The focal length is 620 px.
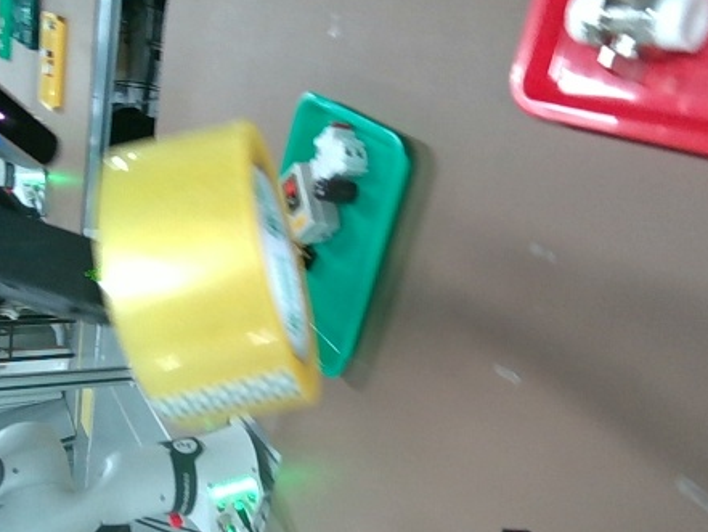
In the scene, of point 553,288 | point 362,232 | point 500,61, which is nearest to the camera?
point 553,288

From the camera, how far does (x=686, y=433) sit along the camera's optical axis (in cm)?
47.2

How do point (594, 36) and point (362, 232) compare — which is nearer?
point (594, 36)

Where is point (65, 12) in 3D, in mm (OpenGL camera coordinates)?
(-1019, 892, -2271)

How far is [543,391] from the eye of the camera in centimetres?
58.3

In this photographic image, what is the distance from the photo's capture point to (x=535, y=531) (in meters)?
0.584

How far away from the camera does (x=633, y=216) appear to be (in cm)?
51.6

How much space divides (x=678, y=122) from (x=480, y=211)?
21.9 cm

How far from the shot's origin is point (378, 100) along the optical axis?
0.799 meters

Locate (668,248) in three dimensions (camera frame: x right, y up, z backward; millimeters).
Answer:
(251, 14, -491)

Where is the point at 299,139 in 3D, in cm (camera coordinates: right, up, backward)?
(-7.7, 18.0, -90.6)

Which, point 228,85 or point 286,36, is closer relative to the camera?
point 286,36

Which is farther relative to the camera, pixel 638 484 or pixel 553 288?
pixel 553 288

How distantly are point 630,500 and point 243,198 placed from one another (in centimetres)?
47.0

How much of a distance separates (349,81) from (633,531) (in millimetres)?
631

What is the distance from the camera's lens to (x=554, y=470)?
570mm

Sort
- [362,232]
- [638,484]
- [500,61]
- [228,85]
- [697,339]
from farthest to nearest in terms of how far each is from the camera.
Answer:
[228,85] > [362,232] > [500,61] > [638,484] > [697,339]

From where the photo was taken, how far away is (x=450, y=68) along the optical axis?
2.282ft

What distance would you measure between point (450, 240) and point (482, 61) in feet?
0.614

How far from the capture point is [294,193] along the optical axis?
0.859 metres

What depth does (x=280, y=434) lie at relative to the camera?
99.4cm

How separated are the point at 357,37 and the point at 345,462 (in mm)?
569

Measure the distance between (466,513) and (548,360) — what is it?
0.206 m
